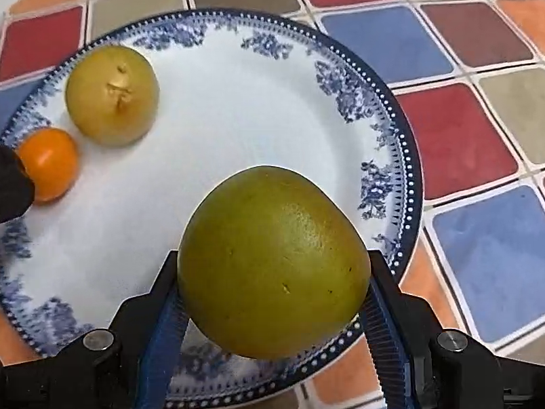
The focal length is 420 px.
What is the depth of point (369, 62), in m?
0.242
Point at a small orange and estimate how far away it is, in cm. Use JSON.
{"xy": [50, 164], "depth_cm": 17.2}
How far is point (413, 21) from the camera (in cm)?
26.6
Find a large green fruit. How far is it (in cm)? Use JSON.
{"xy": [272, 262], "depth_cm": 8.5}
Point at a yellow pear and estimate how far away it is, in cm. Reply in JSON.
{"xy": [111, 104], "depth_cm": 17.5}
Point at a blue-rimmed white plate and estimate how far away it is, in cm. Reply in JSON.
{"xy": [242, 117], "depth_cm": 21.4}
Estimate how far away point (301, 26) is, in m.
0.237
